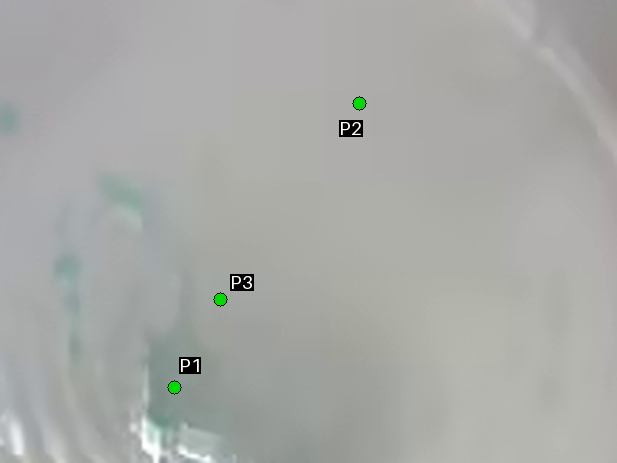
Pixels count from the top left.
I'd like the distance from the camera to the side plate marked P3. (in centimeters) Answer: About 17.0cm.
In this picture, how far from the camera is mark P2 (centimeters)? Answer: About 15.8cm.
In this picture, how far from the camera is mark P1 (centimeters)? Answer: About 17.3cm.
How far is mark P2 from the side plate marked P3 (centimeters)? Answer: About 4.3cm.
